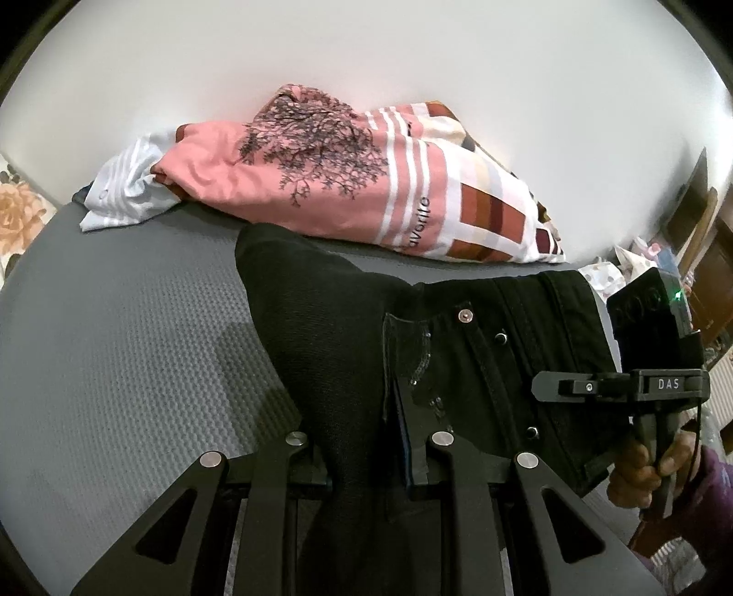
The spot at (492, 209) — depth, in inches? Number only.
13.4
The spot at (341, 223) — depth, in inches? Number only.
11.4
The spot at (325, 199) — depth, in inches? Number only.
10.3
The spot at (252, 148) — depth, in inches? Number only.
10.1
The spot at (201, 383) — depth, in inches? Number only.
6.6
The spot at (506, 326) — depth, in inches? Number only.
6.6
